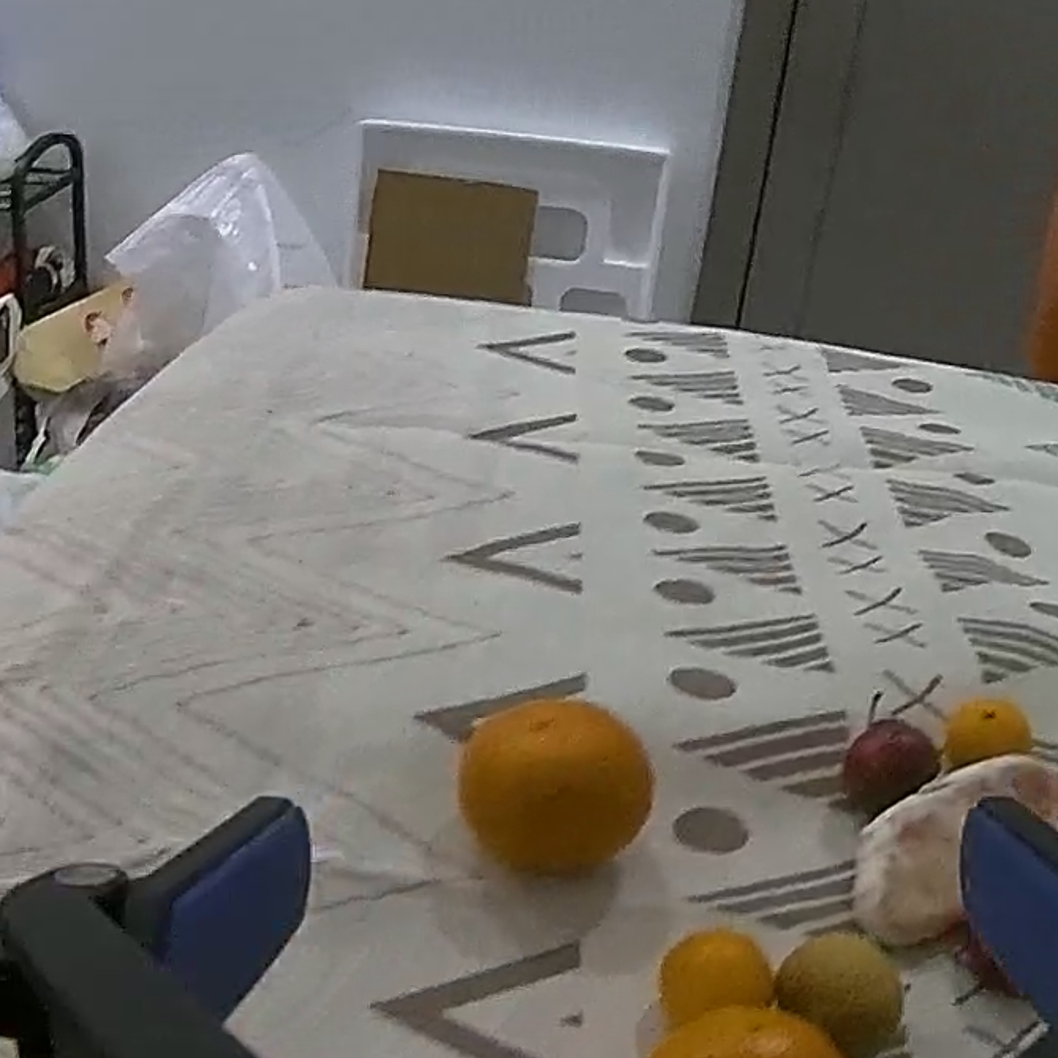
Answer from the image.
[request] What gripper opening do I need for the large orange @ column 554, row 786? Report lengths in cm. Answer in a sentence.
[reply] To fit around the large orange @ column 554, row 786, the fingers should spread 4.5 centimetres.
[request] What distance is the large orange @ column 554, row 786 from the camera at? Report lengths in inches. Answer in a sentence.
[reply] The large orange @ column 554, row 786 appears at a camera distance of 10.1 inches.
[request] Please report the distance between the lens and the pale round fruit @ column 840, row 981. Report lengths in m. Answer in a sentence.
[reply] The camera is separated from the pale round fruit @ column 840, row 981 by 0.227 metres.
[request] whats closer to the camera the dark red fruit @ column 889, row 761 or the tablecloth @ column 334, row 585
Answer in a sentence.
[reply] Of the dark red fruit @ column 889, row 761 and the tablecloth @ column 334, row 585, nearest the camera position is the dark red fruit.
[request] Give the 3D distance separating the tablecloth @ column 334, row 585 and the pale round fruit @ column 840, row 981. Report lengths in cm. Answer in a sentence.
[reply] The 3D distance between the tablecloth @ column 334, row 585 and the pale round fruit @ column 840, row 981 comes to 19.6 centimetres.
